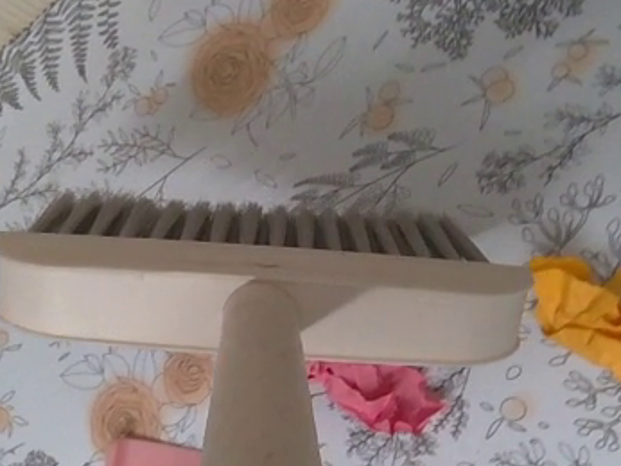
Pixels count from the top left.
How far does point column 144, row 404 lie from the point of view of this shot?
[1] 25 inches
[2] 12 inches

[2] 12 inches

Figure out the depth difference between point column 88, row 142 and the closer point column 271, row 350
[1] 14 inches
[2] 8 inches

[2] 8 inches

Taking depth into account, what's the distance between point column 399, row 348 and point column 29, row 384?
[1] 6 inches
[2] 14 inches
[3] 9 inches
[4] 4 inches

[3] 9 inches

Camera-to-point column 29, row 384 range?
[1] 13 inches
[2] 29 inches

[1] 13 inches

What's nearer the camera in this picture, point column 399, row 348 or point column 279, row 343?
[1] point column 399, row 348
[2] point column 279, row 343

[2] point column 279, row 343

